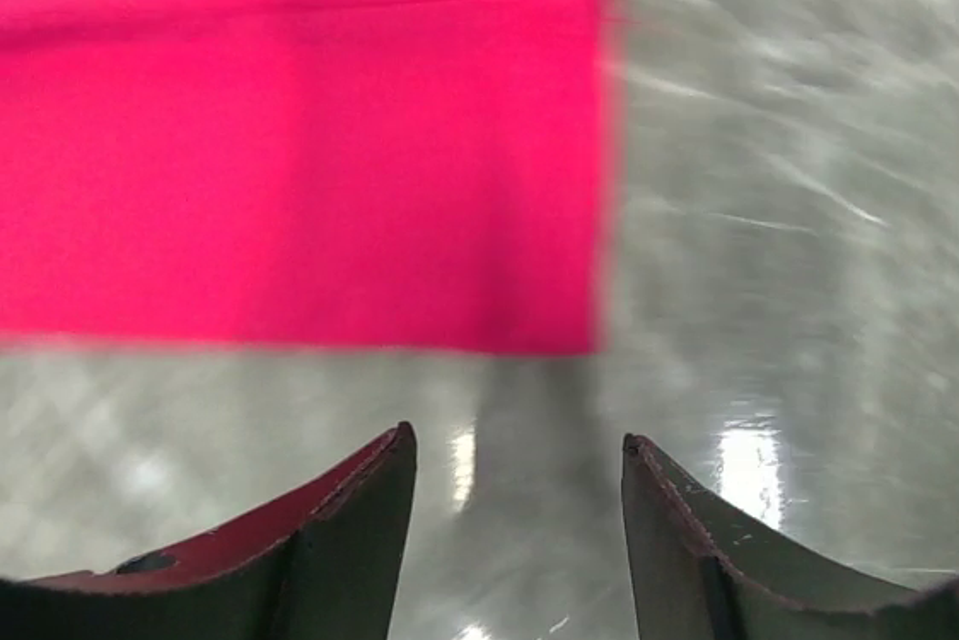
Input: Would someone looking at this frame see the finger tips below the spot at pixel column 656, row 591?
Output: no
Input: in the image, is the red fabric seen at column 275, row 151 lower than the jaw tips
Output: no
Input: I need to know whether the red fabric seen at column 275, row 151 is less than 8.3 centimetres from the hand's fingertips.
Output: no
